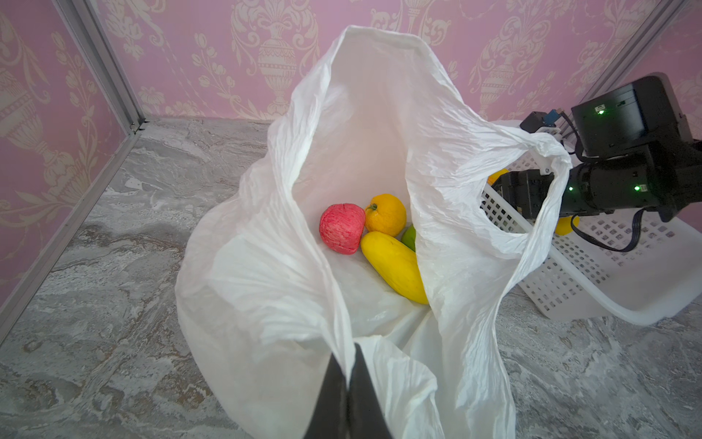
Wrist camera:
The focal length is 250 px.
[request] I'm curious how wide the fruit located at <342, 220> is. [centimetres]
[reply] 6 cm.
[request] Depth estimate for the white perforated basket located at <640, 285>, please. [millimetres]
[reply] 350 mm.
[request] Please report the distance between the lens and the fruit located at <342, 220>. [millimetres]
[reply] 334 mm.
